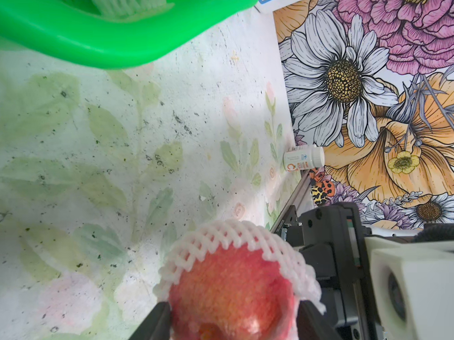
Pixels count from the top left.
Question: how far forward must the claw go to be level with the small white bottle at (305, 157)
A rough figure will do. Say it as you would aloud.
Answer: forty centimetres

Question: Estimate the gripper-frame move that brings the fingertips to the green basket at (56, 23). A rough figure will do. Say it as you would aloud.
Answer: left five centimetres, up ten centimetres, forward two centimetres

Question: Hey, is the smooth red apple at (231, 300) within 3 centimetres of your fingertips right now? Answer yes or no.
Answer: yes

